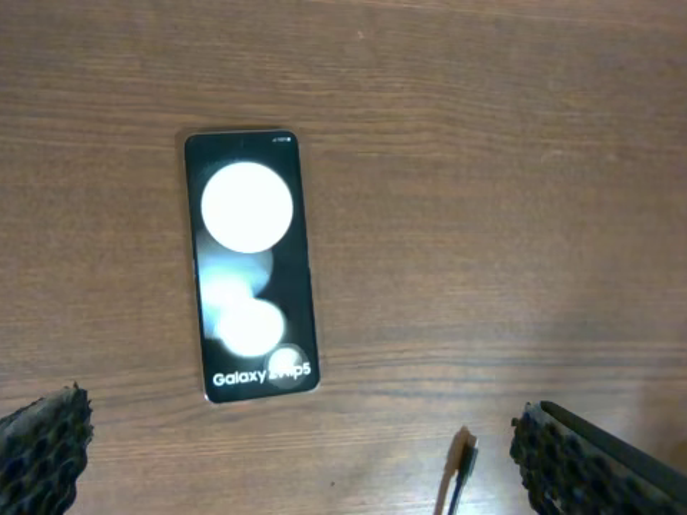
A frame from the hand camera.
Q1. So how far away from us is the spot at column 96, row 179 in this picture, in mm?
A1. 274 millimeters

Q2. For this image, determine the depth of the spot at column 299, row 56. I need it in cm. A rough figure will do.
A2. 31 centimeters

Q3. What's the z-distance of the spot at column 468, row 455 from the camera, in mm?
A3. 315 millimeters

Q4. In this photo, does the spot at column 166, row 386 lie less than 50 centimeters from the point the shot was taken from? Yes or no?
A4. yes

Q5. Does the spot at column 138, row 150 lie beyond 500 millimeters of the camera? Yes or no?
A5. no

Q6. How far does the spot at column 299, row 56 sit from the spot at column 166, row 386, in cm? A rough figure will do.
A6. 23 centimeters

